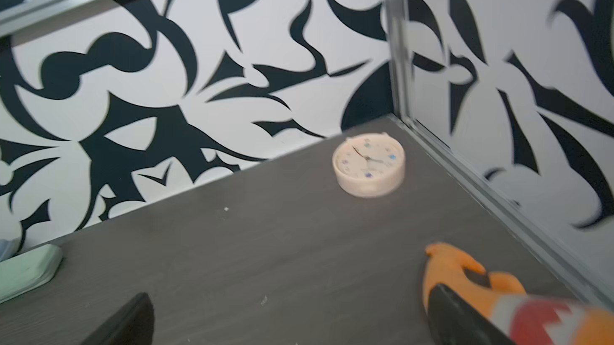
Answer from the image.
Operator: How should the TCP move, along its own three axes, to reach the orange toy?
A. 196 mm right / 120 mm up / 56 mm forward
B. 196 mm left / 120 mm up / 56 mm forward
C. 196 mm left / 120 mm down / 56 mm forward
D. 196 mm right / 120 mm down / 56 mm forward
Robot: D
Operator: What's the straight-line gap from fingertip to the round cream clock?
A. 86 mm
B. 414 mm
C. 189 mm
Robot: B
